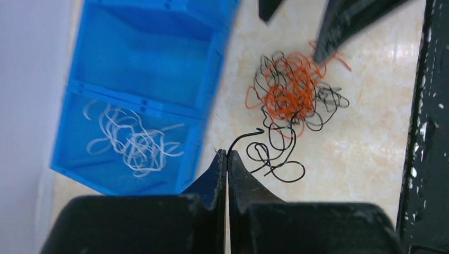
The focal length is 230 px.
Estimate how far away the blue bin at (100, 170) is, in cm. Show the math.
Actual span ≈ 24.7 cm
Edge pixels: (58, 132), (195, 168)
Span in the image = √((195 − 58)² + (168 − 132)²) = 142 px
Depth = focal length × actual span ÷ span in the image = 230 × 24.7 ÷ 142 = 40.0 cm
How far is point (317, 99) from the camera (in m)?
0.355
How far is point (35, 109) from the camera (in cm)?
53.3
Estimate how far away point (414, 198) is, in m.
0.310
